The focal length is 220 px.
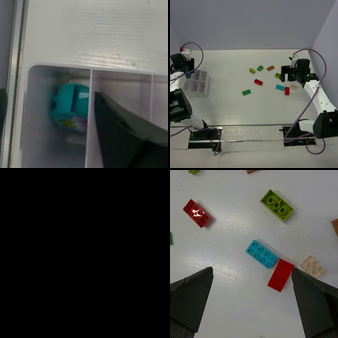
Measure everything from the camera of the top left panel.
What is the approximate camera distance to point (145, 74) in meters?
0.194

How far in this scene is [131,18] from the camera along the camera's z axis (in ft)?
0.939

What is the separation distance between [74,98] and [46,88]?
3.0 centimetres

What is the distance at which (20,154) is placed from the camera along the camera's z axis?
0.164 metres

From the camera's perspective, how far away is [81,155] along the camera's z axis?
246 millimetres

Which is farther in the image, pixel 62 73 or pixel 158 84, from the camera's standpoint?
pixel 158 84

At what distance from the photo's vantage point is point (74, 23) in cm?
29.8

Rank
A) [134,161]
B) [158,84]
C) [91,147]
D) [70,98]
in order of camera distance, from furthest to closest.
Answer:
[158,84] > [70,98] > [91,147] > [134,161]

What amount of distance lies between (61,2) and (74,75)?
13.1cm

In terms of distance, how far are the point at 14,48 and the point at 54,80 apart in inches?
5.51

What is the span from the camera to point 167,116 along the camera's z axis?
278 millimetres

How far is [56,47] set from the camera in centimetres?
30.2

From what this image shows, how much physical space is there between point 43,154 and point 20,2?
0.781 feet

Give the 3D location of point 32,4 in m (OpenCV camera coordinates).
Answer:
(-0.076, -0.119, 0.309)

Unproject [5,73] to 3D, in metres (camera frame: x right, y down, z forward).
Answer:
(-0.130, -0.018, 0.346)

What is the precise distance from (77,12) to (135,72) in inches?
5.79

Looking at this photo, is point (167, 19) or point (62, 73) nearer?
point (62, 73)

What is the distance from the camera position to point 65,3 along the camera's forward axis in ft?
0.985

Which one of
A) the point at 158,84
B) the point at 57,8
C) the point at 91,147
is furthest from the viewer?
the point at 57,8

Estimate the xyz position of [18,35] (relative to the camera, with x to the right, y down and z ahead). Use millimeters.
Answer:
(-103, -77, 328)

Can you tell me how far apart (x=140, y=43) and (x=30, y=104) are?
0.176 meters

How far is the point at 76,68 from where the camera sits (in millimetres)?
176

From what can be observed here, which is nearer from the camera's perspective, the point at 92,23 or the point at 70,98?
the point at 70,98
